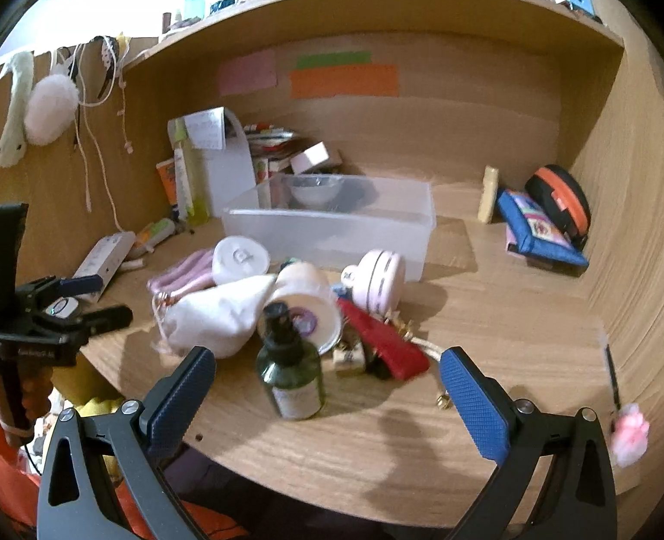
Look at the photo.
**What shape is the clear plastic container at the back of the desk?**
It is a rectangular, open-topped box.

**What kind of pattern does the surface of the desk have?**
Light wood grain

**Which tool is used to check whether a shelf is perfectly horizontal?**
A spirit level

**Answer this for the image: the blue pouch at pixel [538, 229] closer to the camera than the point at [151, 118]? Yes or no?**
yes

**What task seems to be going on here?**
Tidying up a cluttered desk

